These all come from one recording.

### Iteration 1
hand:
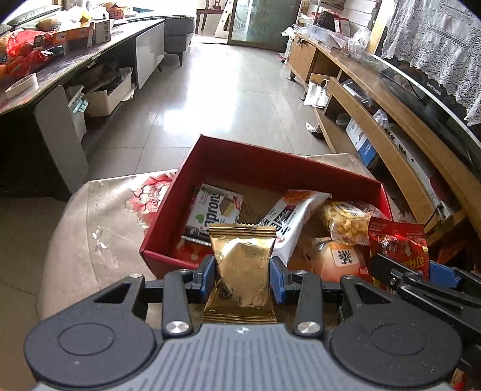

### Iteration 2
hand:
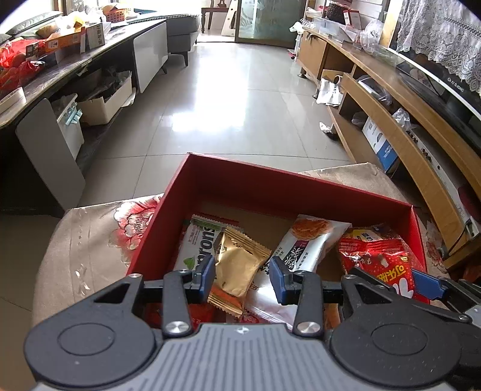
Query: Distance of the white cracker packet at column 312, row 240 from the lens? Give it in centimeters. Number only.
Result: 21.2
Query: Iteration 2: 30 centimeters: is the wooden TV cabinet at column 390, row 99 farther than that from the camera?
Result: yes
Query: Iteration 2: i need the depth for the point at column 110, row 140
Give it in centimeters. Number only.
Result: 74.7
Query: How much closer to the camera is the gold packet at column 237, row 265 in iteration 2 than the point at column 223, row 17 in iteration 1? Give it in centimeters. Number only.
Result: 179.1
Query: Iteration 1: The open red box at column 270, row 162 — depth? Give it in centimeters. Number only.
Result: 29.6
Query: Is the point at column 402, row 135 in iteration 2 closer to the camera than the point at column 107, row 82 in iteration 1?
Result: yes
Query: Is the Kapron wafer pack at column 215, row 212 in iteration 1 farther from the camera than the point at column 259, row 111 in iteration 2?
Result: no
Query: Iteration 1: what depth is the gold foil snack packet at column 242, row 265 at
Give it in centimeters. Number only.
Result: 14.2
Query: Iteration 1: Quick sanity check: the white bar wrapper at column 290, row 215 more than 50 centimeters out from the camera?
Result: no
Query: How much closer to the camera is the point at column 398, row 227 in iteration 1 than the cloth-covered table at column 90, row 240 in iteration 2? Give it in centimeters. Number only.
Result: 7.5
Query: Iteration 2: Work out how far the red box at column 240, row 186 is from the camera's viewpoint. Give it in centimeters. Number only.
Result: 25.0
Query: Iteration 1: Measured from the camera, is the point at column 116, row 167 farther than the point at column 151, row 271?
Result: yes
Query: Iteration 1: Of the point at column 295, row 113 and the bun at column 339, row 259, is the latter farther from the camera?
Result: no
